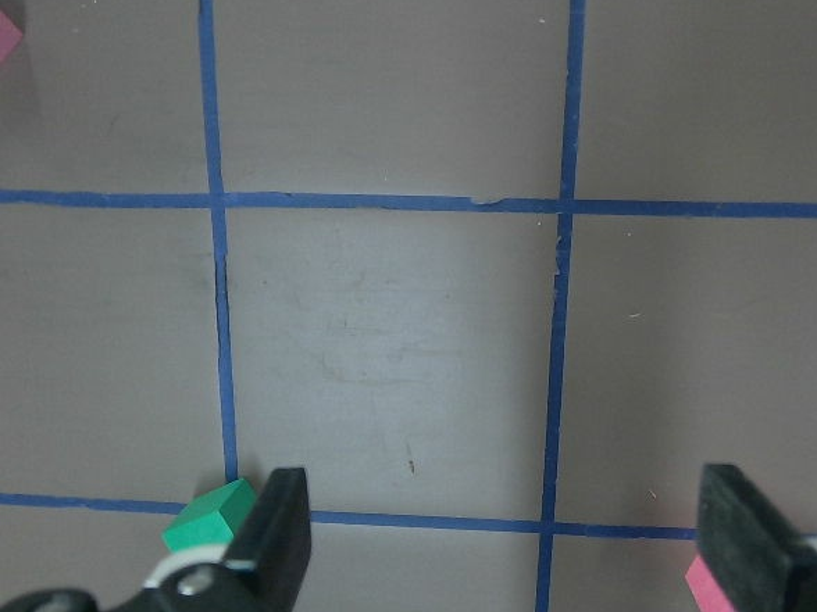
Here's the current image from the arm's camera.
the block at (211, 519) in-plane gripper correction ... 7.3 inches left / 6.1 inches down
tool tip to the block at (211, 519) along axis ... 10.3 inches
